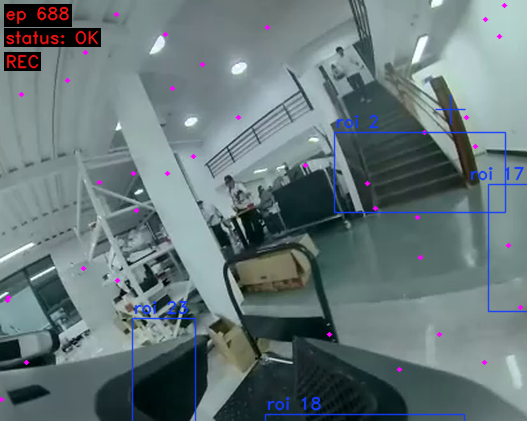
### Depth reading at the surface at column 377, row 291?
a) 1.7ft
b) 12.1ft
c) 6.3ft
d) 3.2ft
d) 3.2ft

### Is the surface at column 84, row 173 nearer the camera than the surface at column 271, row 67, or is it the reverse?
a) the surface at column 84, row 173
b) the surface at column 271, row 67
a) the surface at column 84, row 173

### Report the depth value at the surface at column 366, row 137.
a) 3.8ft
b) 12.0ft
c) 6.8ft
b) 12.0ft

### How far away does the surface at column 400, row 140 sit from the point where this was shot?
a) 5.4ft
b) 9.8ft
b) 9.8ft

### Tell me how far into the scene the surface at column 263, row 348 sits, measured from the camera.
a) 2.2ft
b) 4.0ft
b) 4.0ft

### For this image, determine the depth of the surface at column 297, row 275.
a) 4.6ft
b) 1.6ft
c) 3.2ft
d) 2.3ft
a) 4.6ft

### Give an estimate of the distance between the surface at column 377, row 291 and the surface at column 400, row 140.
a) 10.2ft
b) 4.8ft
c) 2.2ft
a) 10.2ft

